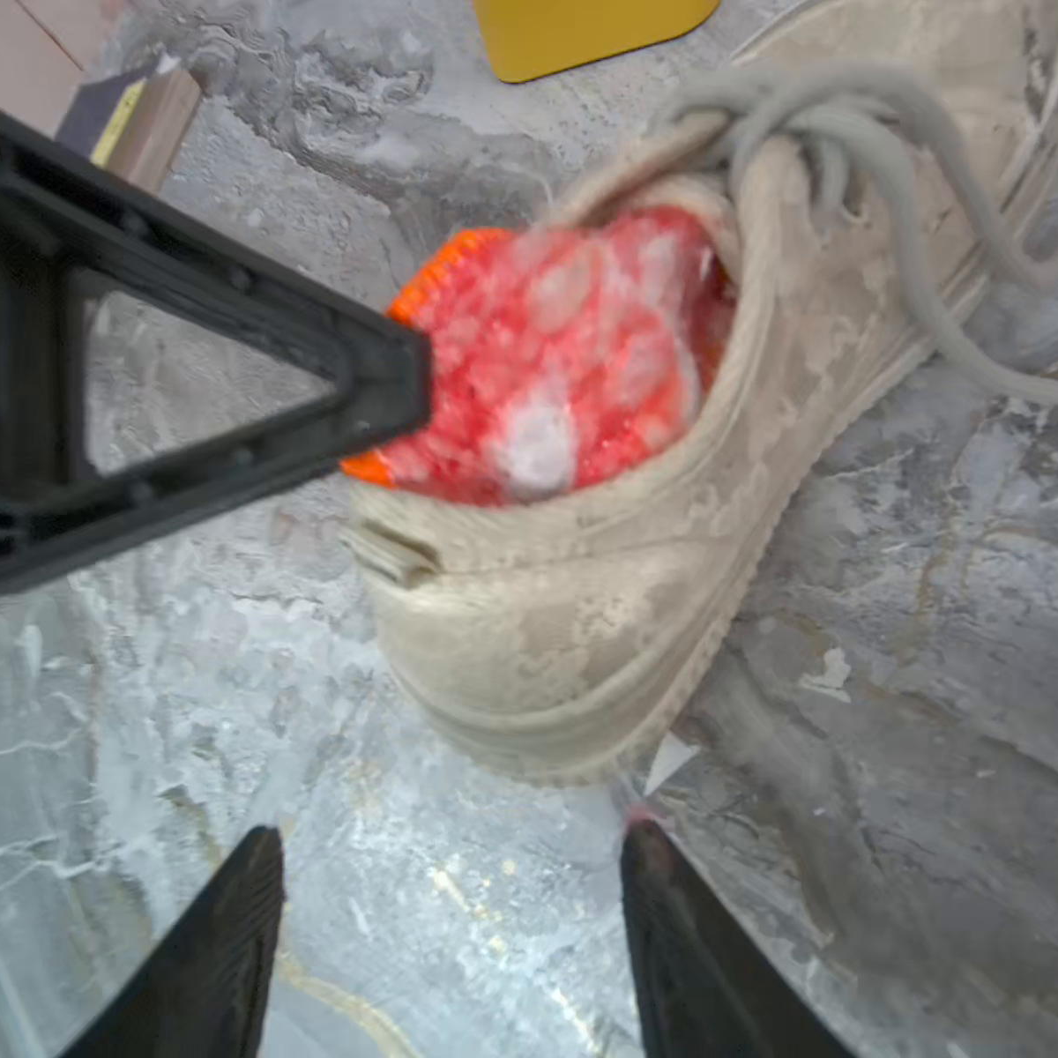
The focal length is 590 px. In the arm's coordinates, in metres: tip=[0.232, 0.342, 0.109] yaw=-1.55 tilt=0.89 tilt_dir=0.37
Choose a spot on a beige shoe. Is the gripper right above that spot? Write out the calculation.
Beige shoe: at (552, 611)
Going straight down, the gripper lands at: (583, 810)
Gap right in the image ≈ 0.017 m (measured in the arm's xy plane; from this camera angle, the point appears left of the landing spot)
Gap up in the image ≈ 0.037 m
Image right, in the arm's axes = (cos(yaw), sin(yaw)) = (cos(-1.55), sin(-1.55)) = (0.021, -1.000)
Image up, in the arm's axes = (-sin(yaw), cos(yaw)) = (1.000, 0.021)
Move = gap right × image right + gap up × image up = 0.017 × (0.021, -1.000) + 0.037 × (1.000, 0.021) = (0.037, -0.016) m
Goal = tip + move = (0.232, 0.342) + (0.037, -0.016) = (0.269, 0.326) m
Distance to move = √(0.037² + (-0.016)²) = 0.040 m
Lined up (within 0.02 m)? 0.040 ≥ 0.02, so no
